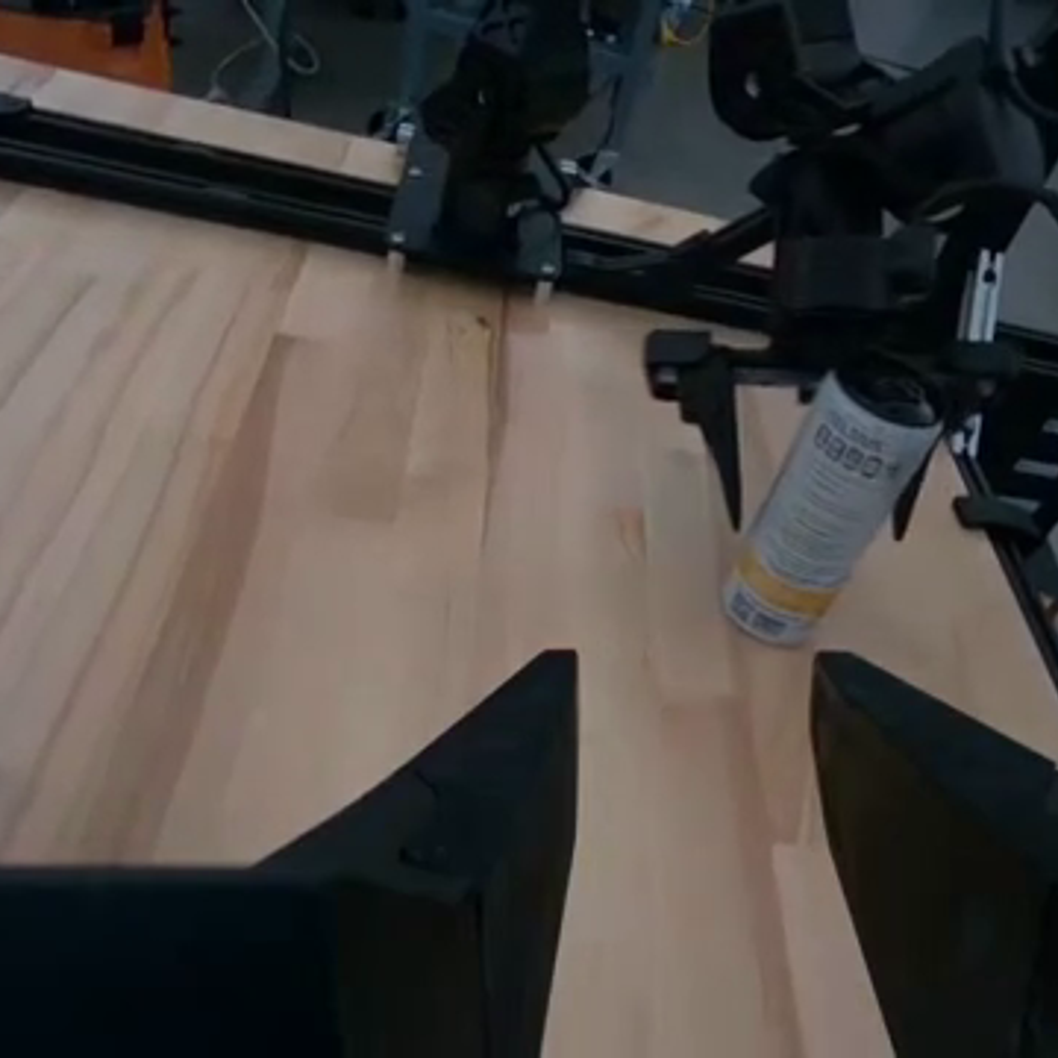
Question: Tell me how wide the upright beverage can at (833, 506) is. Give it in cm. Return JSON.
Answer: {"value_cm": 5.6}

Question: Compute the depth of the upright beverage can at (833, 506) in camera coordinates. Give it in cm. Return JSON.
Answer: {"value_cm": 46.0}

